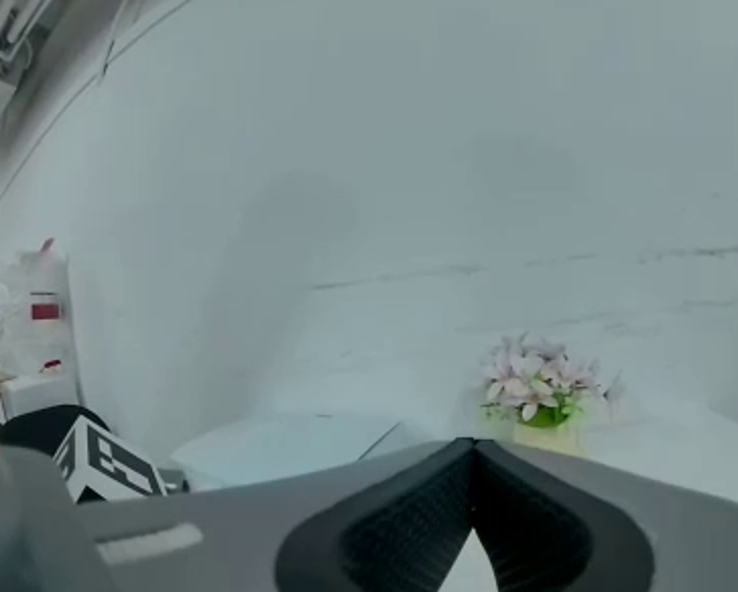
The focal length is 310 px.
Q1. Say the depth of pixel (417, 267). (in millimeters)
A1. Roughly 527 mm

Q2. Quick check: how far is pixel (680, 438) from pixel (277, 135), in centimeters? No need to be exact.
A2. Roughly 95 cm

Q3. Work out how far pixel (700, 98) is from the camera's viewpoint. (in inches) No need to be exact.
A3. Roughly 12 in

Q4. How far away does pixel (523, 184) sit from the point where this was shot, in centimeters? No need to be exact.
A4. Roughly 45 cm

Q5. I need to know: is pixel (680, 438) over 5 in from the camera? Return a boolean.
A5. True

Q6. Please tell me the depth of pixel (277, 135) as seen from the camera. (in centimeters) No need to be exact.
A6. Roughly 65 cm

